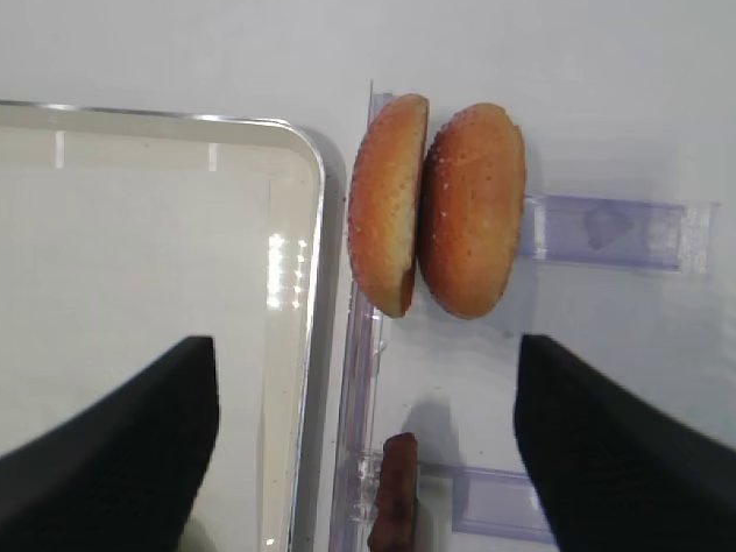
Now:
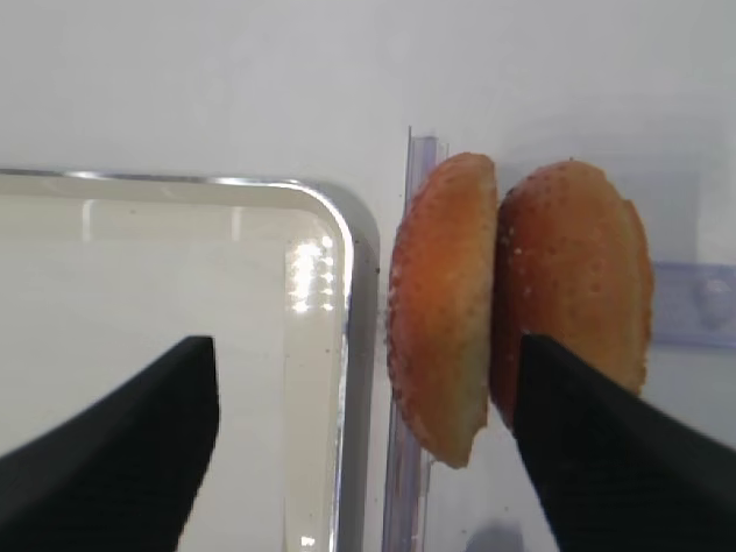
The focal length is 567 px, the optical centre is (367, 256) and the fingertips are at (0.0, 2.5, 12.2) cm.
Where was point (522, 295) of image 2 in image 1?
[442, 189]
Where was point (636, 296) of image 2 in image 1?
[517, 183]
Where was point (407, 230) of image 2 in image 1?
[363, 143]
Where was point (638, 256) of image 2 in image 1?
[518, 159]
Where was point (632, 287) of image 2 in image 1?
[514, 177]
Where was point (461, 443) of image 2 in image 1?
[395, 281]
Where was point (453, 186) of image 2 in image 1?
[397, 110]
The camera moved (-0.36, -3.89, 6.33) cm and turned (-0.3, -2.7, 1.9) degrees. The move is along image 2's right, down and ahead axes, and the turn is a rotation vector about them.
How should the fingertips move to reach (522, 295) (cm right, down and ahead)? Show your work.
Same point in image 1: (442, 189)
Lens distortion: small
Without the rotation = (442, 189) rotated by (0.3, 2.7, -1.9) degrees = (467, 183)
Shift in y = 183 - 295 = -112 px
Pixels from centre = 183 - 256 = -73 px
Depth = (focal length × move down - pixels from centre × move ahead) / shift = (567 × (-3.89) - (-73) × 6.33) / (-112) = (-2205.63 - (-462.09)) / (-112) = -1743.54 / (-112) = 15.6 cm
Right of the camera = (x - centre x) × depth / focal length = (522 - 367) × 15.6 / 567 = 4.3 cm
Down from the camera = (y - centre y) × depth / focal length = (295 - 256) × 15.6 / 567 = 1.1 cm
From the fingertips = (right, down, depth) - fingertips = (4.3, 1.1, 15.6) - (0.0, 2.5, 12.2) = (4.3, -1.4, 3.4) cm
Between the fingers? no
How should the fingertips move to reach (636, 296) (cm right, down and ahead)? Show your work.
Same point in image 1: (517, 183)
Lens distortion: small
Without the rotation = (517, 183) rotated by (0.3, 2.7, -1.9) degrees = (543, 174)
Shift in y = 174 - 296 = -122 px
Pixels from centre = 174 - 256 = -82 px
Depth = (focal length × move down - pixels from centre × move ahead) / shift = (567 × (-3.89) - (-82) × 6.33) / (-122) = (-2205.63 - (-519.06)) / (-122) = -1686.57 / (-122) = 13.8 cm
Right of the camera = (x - centre x) × depth / focal length = (636 - 367) × 13.8 / 567 = 6.5 cm
Down from the camera = (y - centre y) × depth / focal length = (296 - 256) × 13.8 / 567 = 1.0 cm
From the fingertips = (right, down, depth) - fingertips = (6.5, 1.0, 13.8) - (0.0, 2.5, 12.2) = (6.5, -1.5, 1.6) cm
Between the fingers? no
